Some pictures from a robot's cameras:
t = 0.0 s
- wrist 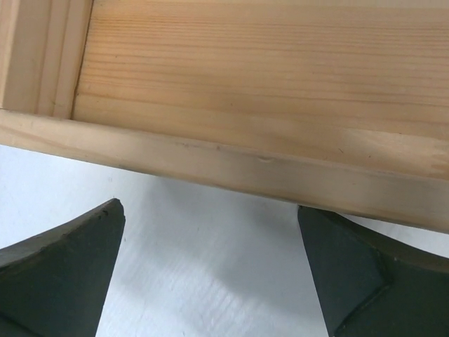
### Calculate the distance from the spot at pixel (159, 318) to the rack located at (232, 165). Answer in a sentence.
The real-world distance between the spot at pixel (159, 318) and the rack located at (232, 165) is approximately 4.4 in.

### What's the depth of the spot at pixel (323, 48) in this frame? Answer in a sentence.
The spot at pixel (323, 48) is at a depth of 5.9 in.

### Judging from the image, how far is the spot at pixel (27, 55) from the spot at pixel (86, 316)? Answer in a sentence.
In the real scene, the spot at pixel (27, 55) and the spot at pixel (86, 316) are separated by 4.8 in, point to point.

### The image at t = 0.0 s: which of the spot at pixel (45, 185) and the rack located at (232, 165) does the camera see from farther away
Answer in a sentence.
Seen from the camera, of the spot at pixel (45, 185) and the rack located at (232, 165) the further one is the spot at pixel (45, 185).

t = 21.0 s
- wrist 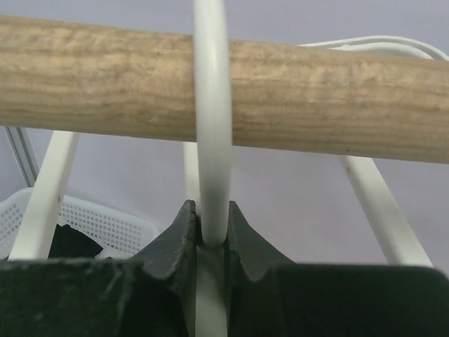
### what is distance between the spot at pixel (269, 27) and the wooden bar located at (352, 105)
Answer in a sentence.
The segment joining the spot at pixel (269, 27) and the wooden bar located at (352, 105) has a length of 12.6 in.

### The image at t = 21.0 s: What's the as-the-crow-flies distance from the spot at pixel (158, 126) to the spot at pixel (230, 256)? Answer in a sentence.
The distance of the spot at pixel (158, 126) from the spot at pixel (230, 256) is about 1.6 in.

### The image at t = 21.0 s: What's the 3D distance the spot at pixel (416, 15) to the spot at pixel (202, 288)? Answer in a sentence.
The 3D distance between the spot at pixel (416, 15) and the spot at pixel (202, 288) comes to 13.5 in.

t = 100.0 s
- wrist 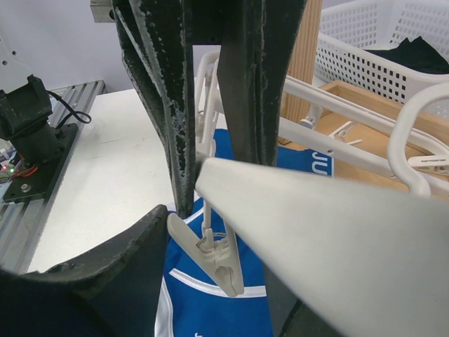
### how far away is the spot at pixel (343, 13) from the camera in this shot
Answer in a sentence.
The spot at pixel (343, 13) is at a depth of 24.5 in.

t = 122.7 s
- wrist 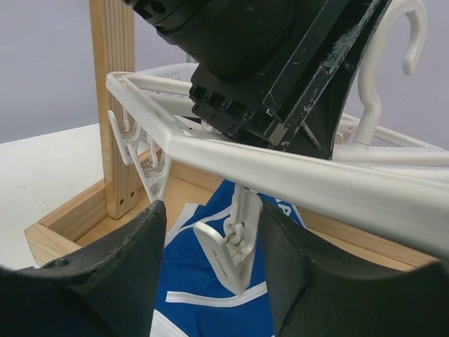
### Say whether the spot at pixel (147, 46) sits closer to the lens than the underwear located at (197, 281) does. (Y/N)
N

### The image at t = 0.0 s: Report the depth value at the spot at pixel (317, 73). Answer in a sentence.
The distance from the camera to the spot at pixel (317, 73) is 5.9 in.

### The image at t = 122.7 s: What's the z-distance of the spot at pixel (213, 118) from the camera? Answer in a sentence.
The spot at pixel (213, 118) has a depth from the camera of 6.1 in.

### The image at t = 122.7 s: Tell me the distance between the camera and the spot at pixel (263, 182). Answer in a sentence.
The spot at pixel (263, 182) lies at roughly 4.7 in from the camera.

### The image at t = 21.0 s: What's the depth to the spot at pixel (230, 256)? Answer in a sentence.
Judging by eye, the spot at pixel (230, 256) is 3.3 in from the camera.

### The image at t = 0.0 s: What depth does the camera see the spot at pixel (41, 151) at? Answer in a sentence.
The estimated depth of the spot at pixel (41, 151) from the camera is 5.0 in.

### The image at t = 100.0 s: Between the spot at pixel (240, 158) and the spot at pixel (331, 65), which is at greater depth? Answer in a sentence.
As for the spot at pixel (240, 158) and the spot at pixel (331, 65), the farther away is the spot at pixel (331, 65).

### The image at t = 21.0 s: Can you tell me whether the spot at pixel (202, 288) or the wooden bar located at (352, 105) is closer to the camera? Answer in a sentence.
The spot at pixel (202, 288) and the wooden bar located at (352, 105) differ in depth, and the closer of them is the wooden bar located at (352, 105).

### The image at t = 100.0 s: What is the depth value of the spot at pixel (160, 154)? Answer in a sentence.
The spot at pixel (160, 154) lies at roughly 19.0 in from the camera.

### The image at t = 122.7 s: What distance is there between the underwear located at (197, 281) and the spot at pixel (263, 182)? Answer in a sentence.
Measured in 3D, the distance from the underwear located at (197, 281) to the spot at pixel (263, 182) is 6.7 in.

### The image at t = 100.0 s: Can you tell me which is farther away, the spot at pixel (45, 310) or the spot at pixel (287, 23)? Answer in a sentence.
Between the spot at pixel (45, 310) and the spot at pixel (287, 23), the object deeper in the scene is the spot at pixel (287, 23).

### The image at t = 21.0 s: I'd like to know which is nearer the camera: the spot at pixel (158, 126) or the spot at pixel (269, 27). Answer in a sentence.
Between the spot at pixel (158, 126) and the spot at pixel (269, 27), the one that comes first in depth is the spot at pixel (158, 126).

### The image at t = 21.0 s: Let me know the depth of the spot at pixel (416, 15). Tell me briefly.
The spot at pixel (416, 15) sits 12.1 in from the camera.

